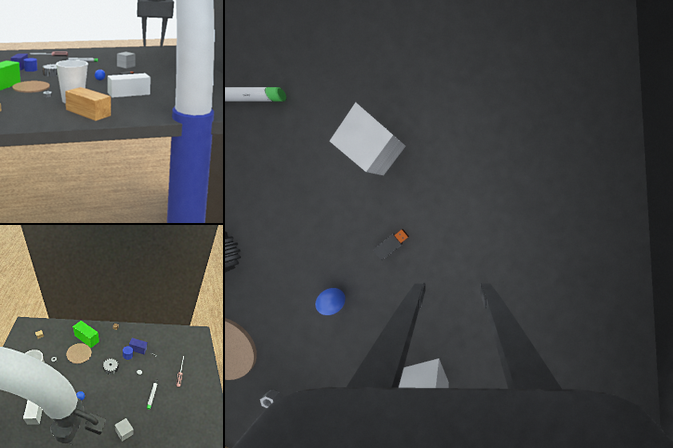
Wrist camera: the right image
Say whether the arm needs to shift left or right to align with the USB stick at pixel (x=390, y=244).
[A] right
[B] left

B

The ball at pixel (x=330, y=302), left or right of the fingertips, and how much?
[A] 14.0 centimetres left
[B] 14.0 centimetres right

A

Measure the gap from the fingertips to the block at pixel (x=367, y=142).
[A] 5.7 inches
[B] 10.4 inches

A

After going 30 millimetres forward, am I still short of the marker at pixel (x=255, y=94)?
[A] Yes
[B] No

A

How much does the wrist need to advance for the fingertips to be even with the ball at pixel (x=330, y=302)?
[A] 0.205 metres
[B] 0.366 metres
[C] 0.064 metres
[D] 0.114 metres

C

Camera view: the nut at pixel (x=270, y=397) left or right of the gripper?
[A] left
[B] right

A

